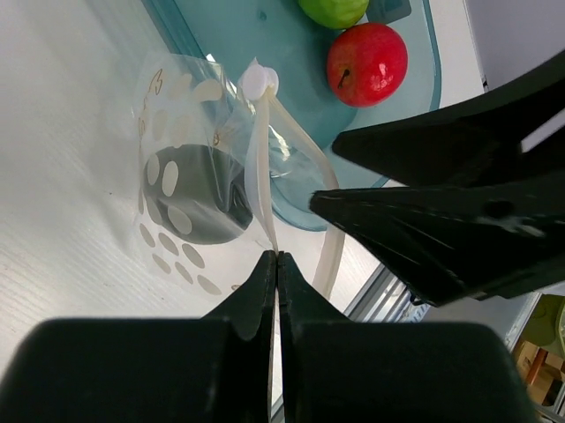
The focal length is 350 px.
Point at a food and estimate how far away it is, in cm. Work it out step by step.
Position in the image: (332, 13)
Opposite edges: (306, 14), (363, 14)
Apparent size = 363 - 306 = 57 px
Actual size ≈ 5.2 cm
Distance from the camera = focal length · actual size / apparent size = 350 · 5.2 / 57 = 31.9 cm
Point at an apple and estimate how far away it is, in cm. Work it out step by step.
Position in the image: (367, 57)
Opposite edges: (327, 65), (407, 65)
Apparent size = 407 - 327 = 80 px
Actual size ≈ 7.8 cm
Distance from the camera = focal length · actual size / apparent size = 350 · 7.8 / 80 = 34.1 cm
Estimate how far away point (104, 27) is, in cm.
25.0
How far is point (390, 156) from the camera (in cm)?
19.0
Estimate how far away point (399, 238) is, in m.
0.157
